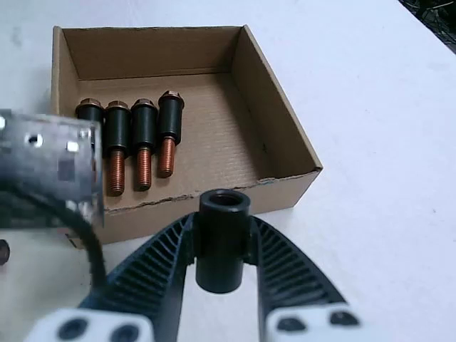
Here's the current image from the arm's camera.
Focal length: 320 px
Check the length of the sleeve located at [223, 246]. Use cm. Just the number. 4.2
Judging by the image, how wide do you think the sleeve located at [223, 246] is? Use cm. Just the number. 2.5
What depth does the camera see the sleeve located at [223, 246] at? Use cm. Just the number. 12.3
